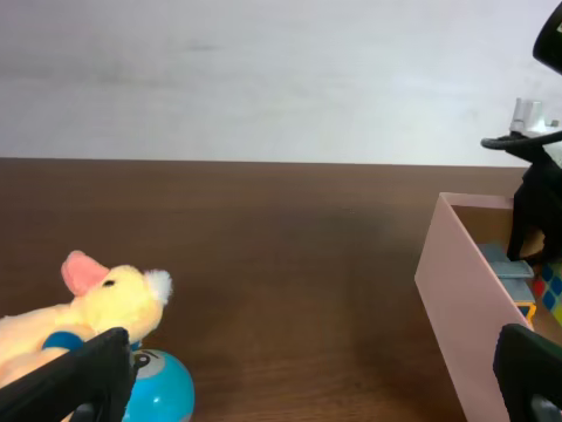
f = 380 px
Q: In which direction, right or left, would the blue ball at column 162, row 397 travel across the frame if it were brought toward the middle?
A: Right.
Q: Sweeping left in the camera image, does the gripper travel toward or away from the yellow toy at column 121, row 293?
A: Toward.
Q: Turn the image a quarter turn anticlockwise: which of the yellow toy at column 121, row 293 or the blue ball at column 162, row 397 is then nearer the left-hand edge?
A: The yellow toy.
